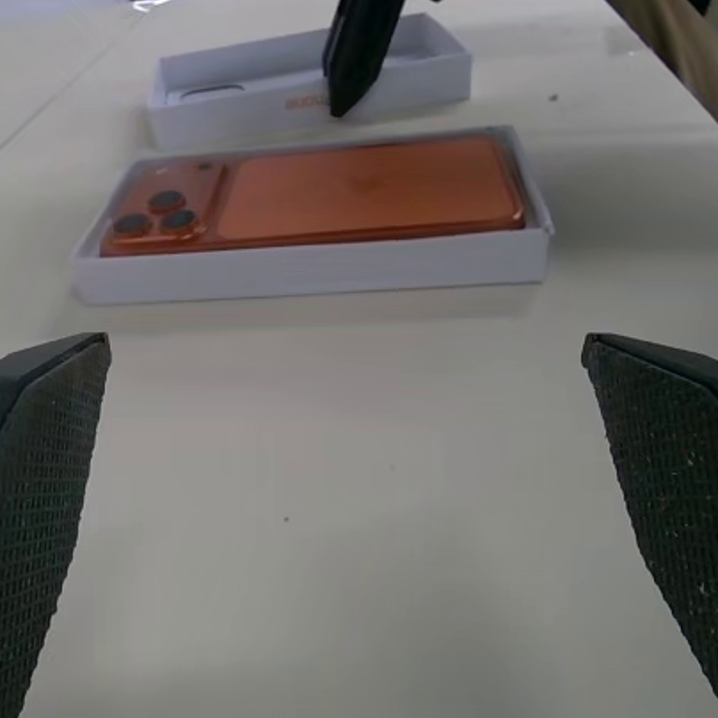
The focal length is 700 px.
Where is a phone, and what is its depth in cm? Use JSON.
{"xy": [446, 185], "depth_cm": 27.2}
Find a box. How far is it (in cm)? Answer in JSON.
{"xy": [272, 91], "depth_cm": 38.2}
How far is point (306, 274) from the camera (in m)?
0.255
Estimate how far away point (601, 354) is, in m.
0.099
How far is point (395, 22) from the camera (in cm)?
33.7
